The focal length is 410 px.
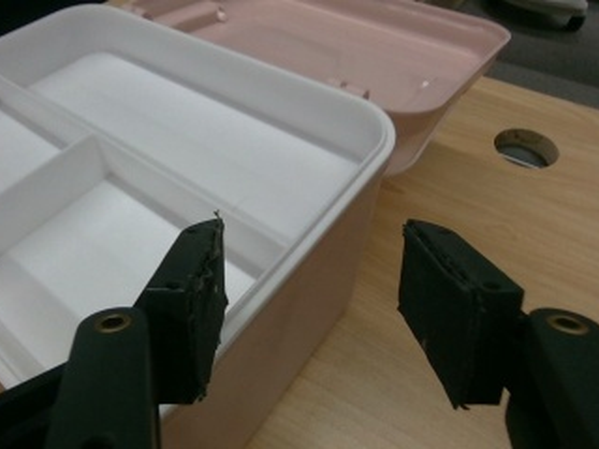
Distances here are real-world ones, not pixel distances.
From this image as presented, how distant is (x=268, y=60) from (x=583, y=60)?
1.619m

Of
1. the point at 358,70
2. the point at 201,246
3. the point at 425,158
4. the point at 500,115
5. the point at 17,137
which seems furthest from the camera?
the point at 500,115

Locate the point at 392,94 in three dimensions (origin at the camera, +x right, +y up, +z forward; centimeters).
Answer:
(5.5, 7.8, 24.7)

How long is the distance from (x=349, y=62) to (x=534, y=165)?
0.185 metres

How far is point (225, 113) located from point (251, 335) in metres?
0.136

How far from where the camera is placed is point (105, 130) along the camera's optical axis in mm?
206

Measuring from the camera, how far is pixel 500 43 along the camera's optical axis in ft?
0.826

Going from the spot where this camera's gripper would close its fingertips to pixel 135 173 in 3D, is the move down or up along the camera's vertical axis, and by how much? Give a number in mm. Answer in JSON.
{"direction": "up", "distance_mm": 29}

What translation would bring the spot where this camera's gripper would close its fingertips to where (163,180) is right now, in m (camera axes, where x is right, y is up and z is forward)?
(-0.061, 0.025, 0.056)

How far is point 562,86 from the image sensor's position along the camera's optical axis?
54.10 inches

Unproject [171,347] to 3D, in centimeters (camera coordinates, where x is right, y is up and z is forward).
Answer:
(-2.3, -2.1, 7.0)

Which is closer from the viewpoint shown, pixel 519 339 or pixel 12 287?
pixel 519 339

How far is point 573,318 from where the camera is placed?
0.219 feet

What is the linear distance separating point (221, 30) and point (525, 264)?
269mm

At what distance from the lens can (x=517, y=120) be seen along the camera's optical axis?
36.7cm

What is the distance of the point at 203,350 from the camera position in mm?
74

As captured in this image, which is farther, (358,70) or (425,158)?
(425,158)

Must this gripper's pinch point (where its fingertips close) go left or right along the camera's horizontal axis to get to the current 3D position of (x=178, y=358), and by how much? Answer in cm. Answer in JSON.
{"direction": "left", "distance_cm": 2.5}

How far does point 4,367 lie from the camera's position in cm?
8.7

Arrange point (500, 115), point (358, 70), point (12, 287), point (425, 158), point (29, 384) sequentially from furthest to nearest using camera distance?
point (500, 115), point (425, 158), point (358, 70), point (12, 287), point (29, 384)

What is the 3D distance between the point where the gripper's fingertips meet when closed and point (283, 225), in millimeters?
54

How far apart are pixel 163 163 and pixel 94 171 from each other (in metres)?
0.030

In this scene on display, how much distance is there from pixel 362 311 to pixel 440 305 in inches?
7.03

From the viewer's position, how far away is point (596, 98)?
52.44 inches

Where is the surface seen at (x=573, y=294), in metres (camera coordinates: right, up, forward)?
(0.170, -0.044, 0.260)

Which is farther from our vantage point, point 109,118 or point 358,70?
point 358,70

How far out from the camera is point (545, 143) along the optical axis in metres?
0.354
